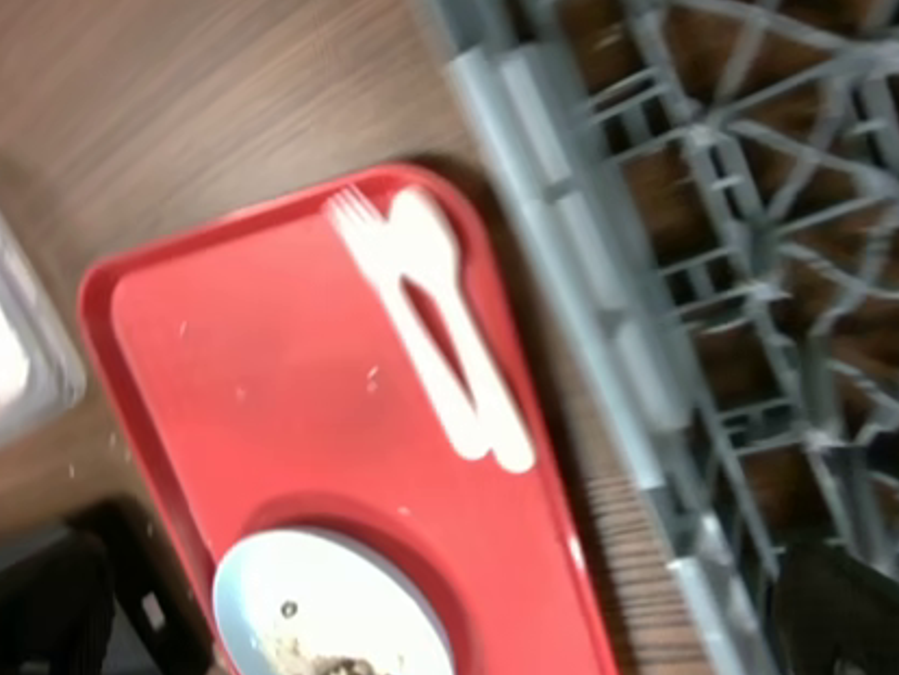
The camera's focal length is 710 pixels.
From the hand's current position, the white fork at (359, 224) is to the left.
For the fingertips to be even with the white fork at (359, 224), the arm must advance 27.6 cm.
